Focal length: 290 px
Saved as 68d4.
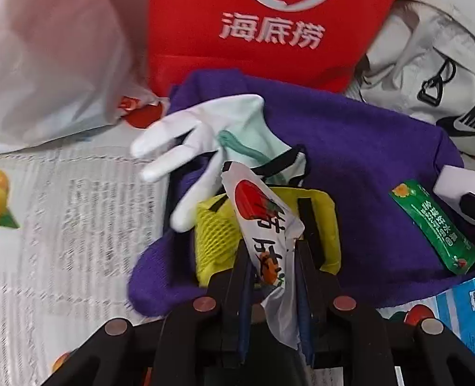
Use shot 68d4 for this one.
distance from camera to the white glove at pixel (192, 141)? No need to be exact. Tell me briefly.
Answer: Looks like 206 millimeters.
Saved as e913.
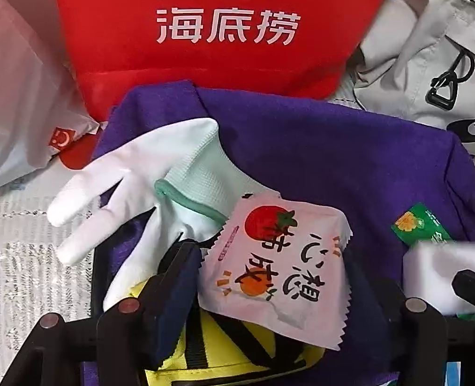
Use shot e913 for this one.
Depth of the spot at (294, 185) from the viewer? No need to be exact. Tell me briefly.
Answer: Its depth is about 220 millimeters.
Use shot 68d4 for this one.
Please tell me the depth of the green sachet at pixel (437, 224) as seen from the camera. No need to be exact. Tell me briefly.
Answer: That's 251 millimeters.
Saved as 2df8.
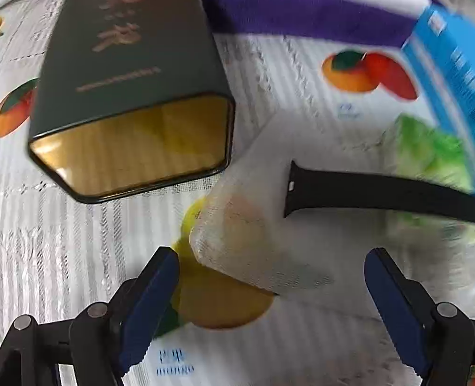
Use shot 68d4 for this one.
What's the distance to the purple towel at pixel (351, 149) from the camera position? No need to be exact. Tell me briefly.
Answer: That's 294 millimeters.
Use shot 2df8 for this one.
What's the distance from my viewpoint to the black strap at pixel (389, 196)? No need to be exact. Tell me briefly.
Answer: It's about 121 millimeters away.
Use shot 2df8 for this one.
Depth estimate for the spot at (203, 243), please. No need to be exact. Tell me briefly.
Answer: Depth: 130 millimeters.
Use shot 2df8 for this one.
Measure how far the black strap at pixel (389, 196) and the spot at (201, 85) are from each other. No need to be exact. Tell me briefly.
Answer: approx 96 millimeters
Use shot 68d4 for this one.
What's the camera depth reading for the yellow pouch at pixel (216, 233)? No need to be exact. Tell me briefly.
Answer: It's about 179 millimeters away.
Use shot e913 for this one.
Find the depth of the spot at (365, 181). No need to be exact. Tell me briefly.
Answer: Approximately 234 millimeters.
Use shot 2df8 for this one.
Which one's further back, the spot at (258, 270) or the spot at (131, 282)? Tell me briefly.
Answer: That's the spot at (258, 270).
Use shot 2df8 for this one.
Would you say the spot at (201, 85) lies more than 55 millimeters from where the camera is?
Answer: Yes.
